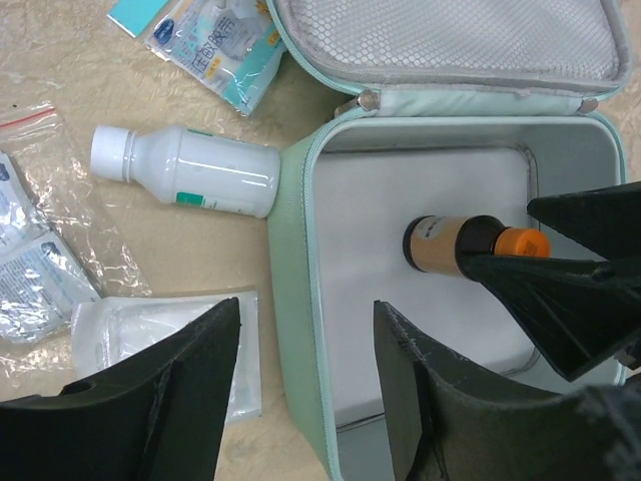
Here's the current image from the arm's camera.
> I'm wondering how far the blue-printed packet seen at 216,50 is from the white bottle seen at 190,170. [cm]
About 8.6 centimeters
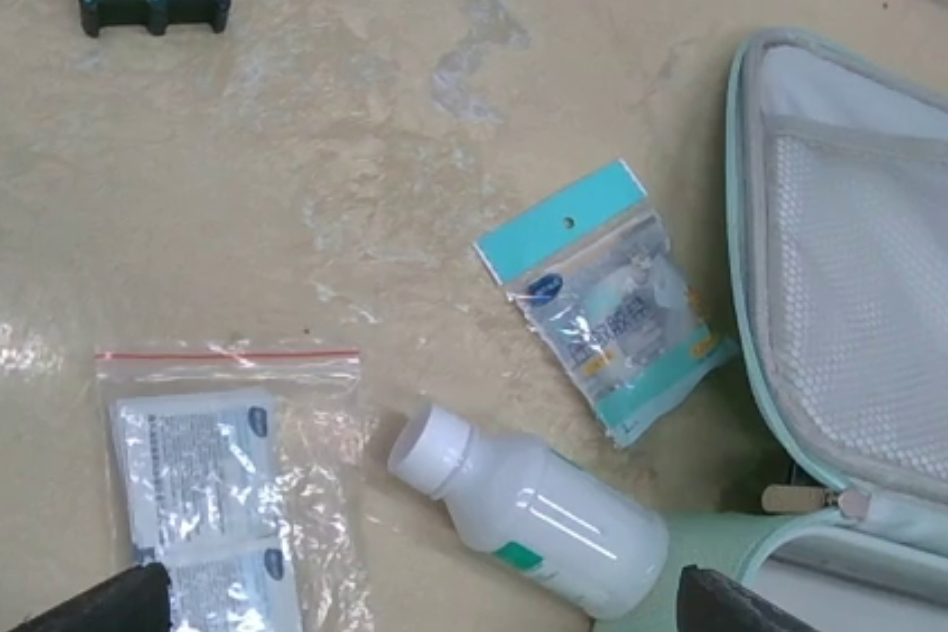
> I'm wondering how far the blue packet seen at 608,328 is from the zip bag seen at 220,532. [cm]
About 16.4 centimeters
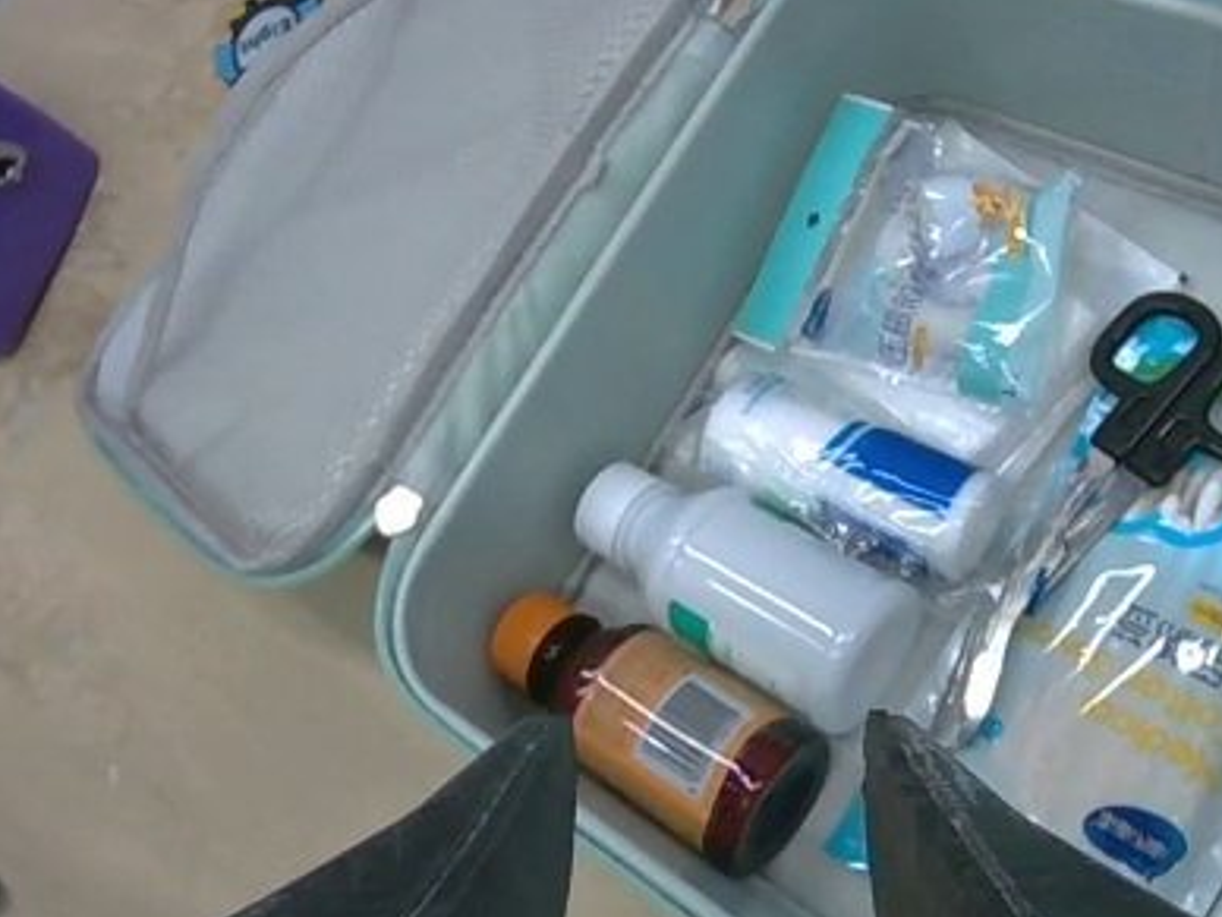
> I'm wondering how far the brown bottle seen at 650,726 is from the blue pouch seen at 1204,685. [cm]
About 14.0 centimeters
